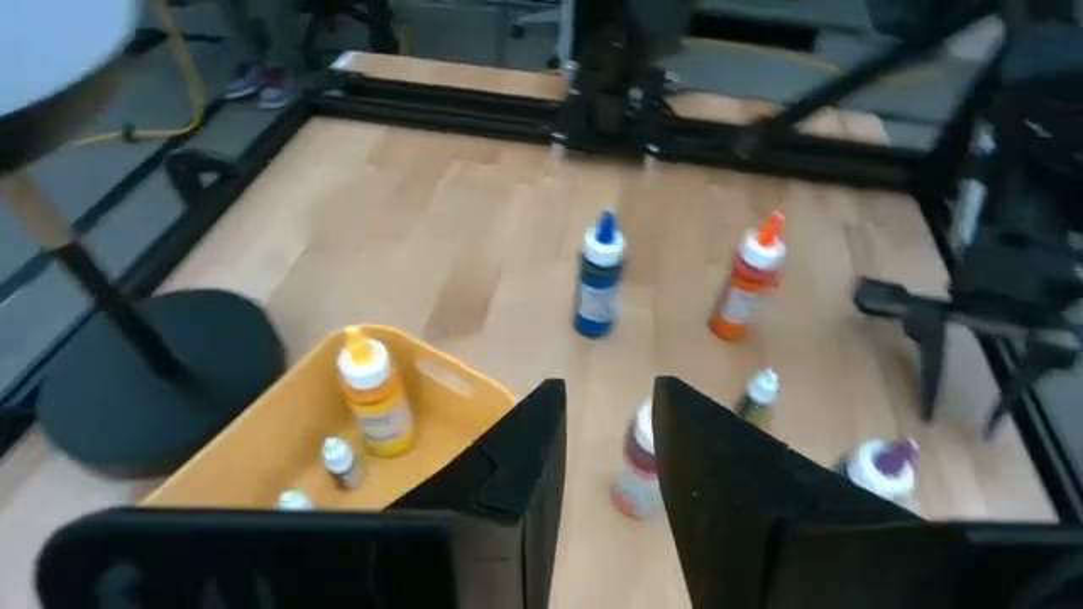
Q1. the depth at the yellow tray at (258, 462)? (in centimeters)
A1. 32.3

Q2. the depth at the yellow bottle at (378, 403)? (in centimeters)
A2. 32.7

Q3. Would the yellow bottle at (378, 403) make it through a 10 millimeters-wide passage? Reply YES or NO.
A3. NO

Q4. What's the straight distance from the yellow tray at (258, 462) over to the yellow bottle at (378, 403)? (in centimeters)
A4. 7.9

